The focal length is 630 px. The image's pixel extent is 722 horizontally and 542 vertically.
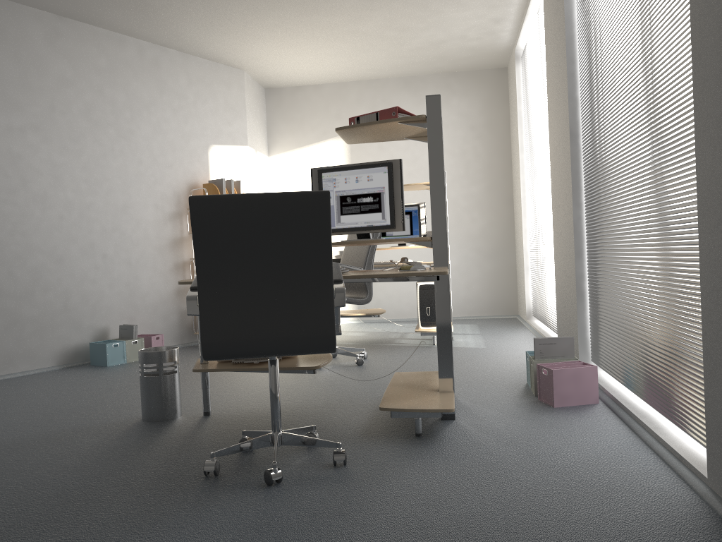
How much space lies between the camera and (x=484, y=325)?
6828 mm

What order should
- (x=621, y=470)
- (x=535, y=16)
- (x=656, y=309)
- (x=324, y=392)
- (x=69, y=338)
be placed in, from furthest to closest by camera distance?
(x=535, y=16) > (x=69, y=338) > (x=324, y=392) > (x=656, y=309) > (x=621, y=470)

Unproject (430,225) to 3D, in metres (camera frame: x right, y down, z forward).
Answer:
(0.85, -0.56, 7.64)

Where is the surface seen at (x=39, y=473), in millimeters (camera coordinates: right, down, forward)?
(-1291, 815, 2514)

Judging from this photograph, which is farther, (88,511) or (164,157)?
(164,157)

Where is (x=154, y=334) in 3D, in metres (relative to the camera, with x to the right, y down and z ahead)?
(-1.89, 0.59, 5.74)

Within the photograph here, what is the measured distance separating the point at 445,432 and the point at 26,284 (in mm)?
3847

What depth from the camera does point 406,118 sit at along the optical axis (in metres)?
3.02

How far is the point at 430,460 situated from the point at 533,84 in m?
4.40

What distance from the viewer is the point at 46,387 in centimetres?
443

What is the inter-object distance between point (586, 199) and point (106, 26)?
175 inches

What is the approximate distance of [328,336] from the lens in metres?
2.28

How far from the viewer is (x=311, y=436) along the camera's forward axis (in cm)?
271

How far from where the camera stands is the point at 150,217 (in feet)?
19.8

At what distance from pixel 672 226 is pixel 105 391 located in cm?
353

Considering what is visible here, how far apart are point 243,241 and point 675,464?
171cm

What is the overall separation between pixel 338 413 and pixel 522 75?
478cm

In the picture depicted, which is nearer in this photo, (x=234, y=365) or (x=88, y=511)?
(x=88, y=511)

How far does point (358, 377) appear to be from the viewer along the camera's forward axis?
13.9ft

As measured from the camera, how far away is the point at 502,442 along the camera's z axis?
2.62 meters

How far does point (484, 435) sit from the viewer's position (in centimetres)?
274

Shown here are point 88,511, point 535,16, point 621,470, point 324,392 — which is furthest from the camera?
point 535,16
